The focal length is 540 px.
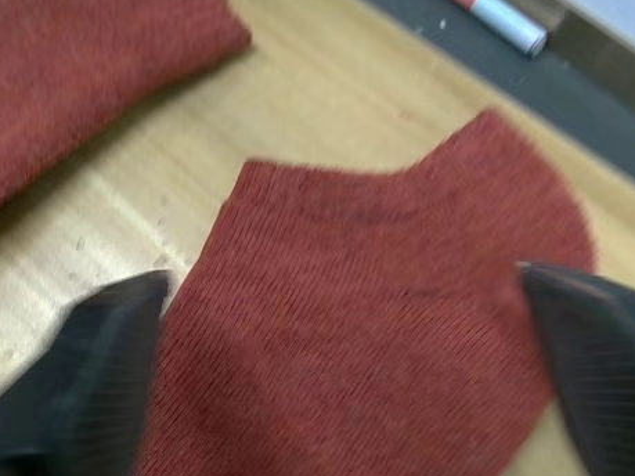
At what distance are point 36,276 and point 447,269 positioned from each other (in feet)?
0.346

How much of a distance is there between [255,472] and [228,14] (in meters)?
0.129

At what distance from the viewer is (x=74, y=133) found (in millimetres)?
139

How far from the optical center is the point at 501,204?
0.151m

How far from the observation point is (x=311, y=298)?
134 mm

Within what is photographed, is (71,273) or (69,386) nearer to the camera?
(69,386)

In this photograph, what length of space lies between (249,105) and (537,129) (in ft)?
0.283

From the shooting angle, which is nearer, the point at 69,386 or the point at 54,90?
the point at 69,386

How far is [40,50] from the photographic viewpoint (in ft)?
0.483

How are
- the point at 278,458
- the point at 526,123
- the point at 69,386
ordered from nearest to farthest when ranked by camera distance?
the point at 69,386 → the point at 278,458 → the point at 526,123

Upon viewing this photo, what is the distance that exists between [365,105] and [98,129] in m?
0.077

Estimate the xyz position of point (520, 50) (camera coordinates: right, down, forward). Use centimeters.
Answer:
(37.2, -34.3, 98.4)

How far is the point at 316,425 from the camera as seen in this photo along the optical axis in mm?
122

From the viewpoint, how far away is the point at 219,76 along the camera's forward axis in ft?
0.529

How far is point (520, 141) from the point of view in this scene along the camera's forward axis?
0.521ft

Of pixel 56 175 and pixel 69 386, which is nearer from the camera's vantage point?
pixel 69 386

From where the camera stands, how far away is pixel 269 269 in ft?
0.448

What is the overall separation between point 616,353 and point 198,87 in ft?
0.422

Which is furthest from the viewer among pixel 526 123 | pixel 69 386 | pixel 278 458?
pixel 526 123

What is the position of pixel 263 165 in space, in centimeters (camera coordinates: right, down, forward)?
(-1.5, -2.0, 14.8)

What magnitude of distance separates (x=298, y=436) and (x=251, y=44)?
4.53 inches

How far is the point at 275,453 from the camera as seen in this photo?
118 millimetres

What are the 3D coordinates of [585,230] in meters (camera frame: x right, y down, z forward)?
(0.074, -0.002, 0.151)
